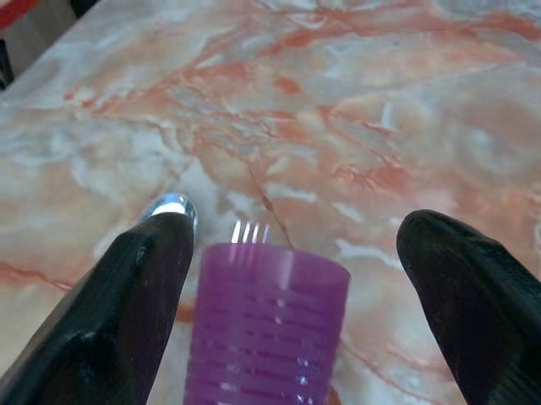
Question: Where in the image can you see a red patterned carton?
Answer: The camera can't see the red patterned carton from here.

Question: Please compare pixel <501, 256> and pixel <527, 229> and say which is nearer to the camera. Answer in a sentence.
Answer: In this photo, of pixel <501, 256> and pixel <527, 229>, the one closer to the camera is pixel <501, 256>.

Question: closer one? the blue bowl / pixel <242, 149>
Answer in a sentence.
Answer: No blue bowl in view, so I can't say.

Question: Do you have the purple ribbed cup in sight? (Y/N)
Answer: Y

